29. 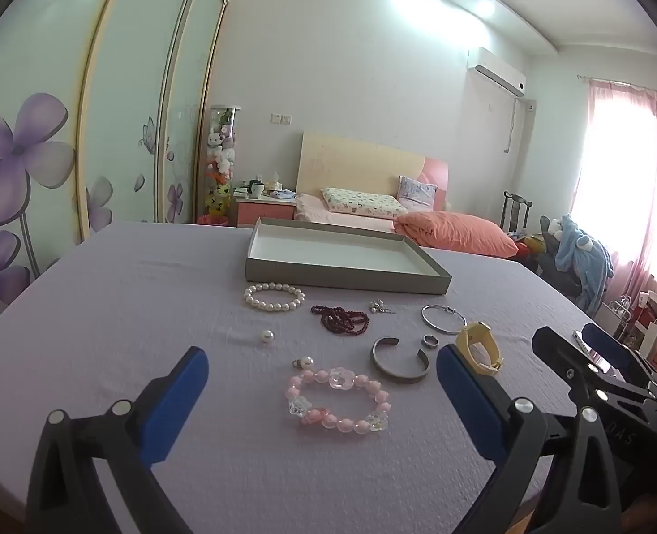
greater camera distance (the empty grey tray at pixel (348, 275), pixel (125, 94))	Pixel (125, 94).
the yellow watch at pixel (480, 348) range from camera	31.5 cm.
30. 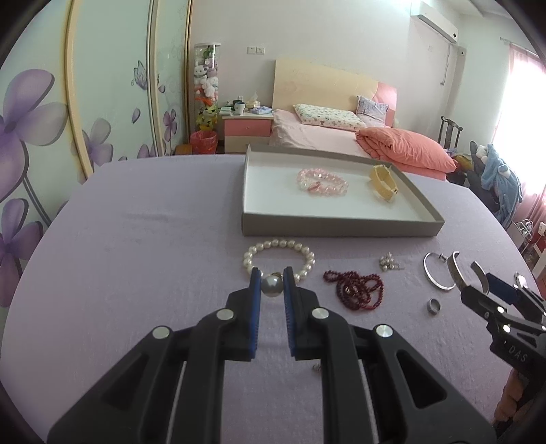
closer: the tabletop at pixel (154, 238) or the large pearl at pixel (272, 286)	The large pearl.
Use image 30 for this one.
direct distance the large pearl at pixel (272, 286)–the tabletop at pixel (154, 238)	18.4 cm.
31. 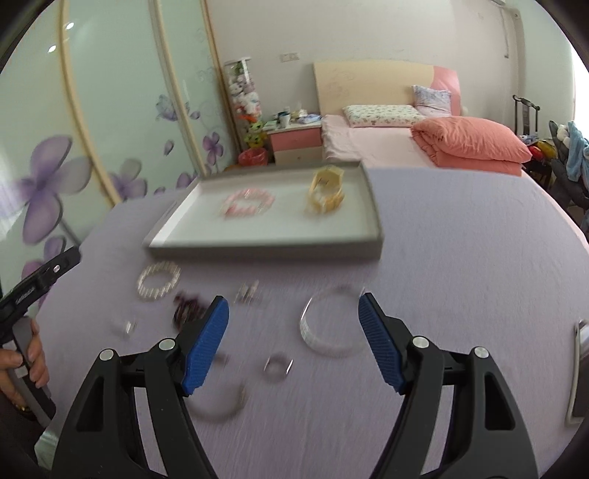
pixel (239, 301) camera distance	23.1 cm.
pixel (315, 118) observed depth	181.5 cm.
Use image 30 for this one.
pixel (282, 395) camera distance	12.4 cm.
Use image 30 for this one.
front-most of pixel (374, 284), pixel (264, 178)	Pixel (374, 284).
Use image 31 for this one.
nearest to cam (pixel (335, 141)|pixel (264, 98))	Pixel (335, 141).
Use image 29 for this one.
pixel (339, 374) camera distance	24.4 cm.
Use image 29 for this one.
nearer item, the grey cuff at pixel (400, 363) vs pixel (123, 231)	The grey cuff at pixel (400, 363).
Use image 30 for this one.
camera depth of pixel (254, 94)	185.9 cm.
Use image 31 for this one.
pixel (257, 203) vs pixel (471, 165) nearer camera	Pixel (257, 203).
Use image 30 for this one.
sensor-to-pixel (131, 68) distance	70.2 cm.
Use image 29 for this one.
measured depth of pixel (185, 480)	12.3 cm.
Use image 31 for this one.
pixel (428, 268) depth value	22.0 cm.
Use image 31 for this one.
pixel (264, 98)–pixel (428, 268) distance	221.5 cm.
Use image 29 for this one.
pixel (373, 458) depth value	17.0 cm.
